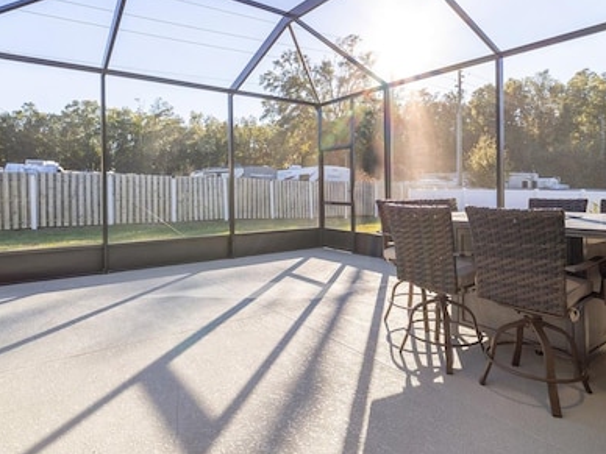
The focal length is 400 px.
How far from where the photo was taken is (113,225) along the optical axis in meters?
6.42

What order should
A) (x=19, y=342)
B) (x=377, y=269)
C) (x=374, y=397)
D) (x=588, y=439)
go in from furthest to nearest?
(x=377, y=269)
(x=19, y=342)
(x=374, y=397)
(x=588, y=439)

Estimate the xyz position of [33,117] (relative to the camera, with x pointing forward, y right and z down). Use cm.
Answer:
(593, -413, -169)

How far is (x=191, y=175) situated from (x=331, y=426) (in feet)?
19.3

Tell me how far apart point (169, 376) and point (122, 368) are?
36 centimetres

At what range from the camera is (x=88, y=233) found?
20.2 feet

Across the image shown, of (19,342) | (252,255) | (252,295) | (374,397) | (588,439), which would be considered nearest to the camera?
(588,439)

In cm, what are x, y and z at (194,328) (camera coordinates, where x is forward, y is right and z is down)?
(346, -92, 83)

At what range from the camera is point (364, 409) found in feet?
7.38

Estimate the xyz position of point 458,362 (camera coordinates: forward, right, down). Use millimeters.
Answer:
(2861, 1059, 910)

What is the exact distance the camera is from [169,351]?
2.99m

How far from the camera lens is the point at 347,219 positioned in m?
7.08

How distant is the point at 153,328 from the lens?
3460 millimetres

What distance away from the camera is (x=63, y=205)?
6358 millimetres

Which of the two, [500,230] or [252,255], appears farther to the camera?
[252,255]

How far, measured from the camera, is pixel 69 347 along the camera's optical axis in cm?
306

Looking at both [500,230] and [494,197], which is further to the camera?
[494,197]

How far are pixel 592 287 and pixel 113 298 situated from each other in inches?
165

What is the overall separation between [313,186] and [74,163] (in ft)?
13.4

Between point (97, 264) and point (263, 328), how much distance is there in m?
3.21

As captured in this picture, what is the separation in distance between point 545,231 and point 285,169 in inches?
227

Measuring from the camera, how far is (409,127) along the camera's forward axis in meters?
6.60

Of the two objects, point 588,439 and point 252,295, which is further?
point 252,295
